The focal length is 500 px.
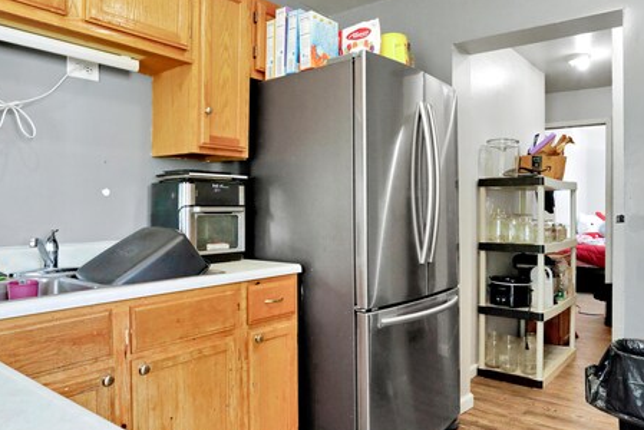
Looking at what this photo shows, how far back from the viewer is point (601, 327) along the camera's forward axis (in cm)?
491

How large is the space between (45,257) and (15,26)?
0.86m

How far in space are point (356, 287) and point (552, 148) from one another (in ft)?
8.58

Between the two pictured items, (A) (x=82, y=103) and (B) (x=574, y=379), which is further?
(B) (x=574, y=379)

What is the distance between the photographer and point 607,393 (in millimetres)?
1886

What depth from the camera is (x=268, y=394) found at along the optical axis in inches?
82.8

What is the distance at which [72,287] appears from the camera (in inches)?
73.8

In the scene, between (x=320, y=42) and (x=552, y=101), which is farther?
(x=552, y=101)

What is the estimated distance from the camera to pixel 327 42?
98.8 inches

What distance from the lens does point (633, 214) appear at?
215 centimetres

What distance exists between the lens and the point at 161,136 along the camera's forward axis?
2435 mm

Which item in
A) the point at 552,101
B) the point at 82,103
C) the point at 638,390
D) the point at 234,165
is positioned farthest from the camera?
the point at 552,101

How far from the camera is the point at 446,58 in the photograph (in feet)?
9.20

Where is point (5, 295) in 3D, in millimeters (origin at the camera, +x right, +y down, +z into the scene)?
(-1132, 294, 1862)

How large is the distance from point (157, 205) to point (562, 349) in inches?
130

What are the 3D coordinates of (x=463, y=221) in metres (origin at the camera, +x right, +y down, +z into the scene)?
(0.90, 0.04, 3.08)

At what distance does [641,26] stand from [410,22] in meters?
1.25

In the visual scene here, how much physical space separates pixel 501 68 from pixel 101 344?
12.4ft

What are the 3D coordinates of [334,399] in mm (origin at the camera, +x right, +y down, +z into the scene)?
(60, 810, 2152)

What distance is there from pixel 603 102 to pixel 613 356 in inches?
200

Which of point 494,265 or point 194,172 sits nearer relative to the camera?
point 194,172

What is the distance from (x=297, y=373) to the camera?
226 centimetres

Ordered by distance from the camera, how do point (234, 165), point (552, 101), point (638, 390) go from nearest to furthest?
point (638, 390), point (234, 165), point (552, 101)
